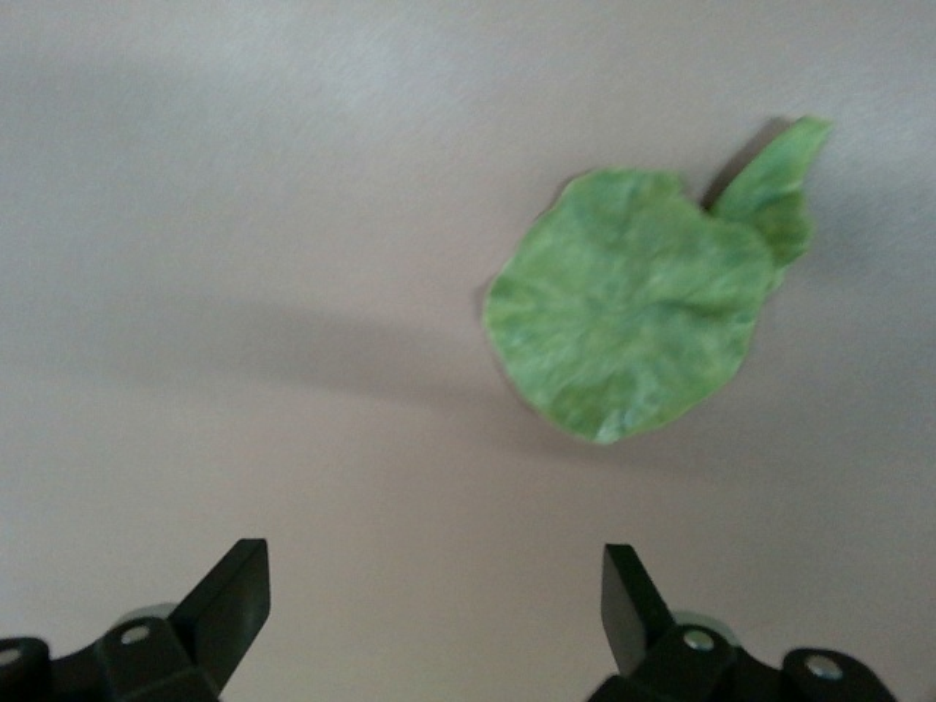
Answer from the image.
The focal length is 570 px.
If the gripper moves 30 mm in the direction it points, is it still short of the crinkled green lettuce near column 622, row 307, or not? Yep
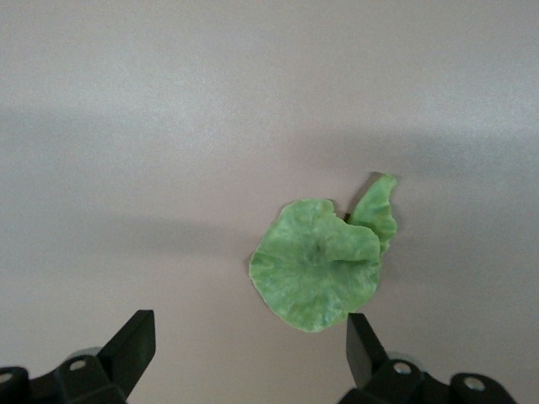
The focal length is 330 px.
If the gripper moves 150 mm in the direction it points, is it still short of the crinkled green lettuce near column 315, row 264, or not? Nope
